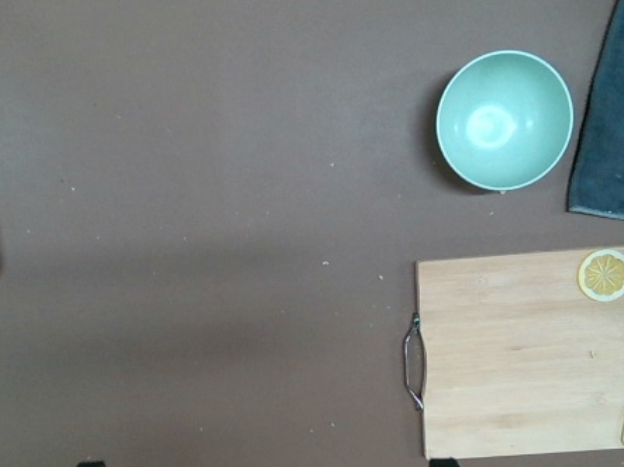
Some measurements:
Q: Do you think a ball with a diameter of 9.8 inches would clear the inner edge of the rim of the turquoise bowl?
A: no
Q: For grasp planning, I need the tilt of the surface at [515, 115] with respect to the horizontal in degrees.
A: 16
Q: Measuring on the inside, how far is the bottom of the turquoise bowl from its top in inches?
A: 1.4
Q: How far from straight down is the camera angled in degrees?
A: 6
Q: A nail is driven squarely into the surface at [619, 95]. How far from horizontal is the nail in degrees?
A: 89
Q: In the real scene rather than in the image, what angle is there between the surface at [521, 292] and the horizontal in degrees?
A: 0
